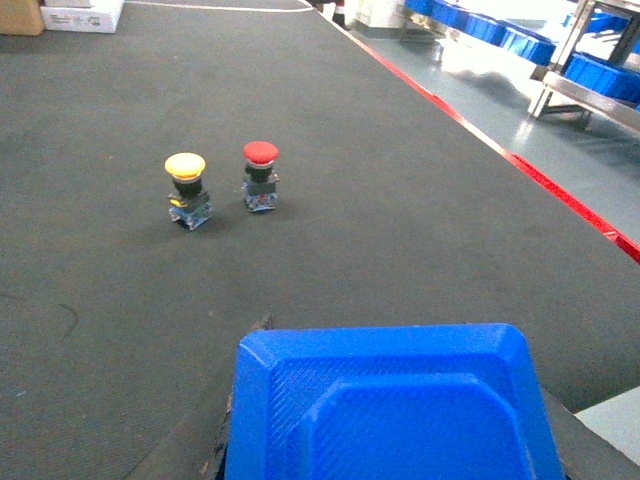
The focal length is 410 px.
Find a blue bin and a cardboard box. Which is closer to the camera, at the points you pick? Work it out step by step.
Blue bin: pixel (398, 402), depth ≈ 6.0 cm
Cardboard box: pixel (98, 19), depth ≈ 92.8 cm
Compare the depths: 6.0 < 92.8
Closer to the camera: blue bin
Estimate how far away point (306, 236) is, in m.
0.48
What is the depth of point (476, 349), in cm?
6.5
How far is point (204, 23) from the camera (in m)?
1.11
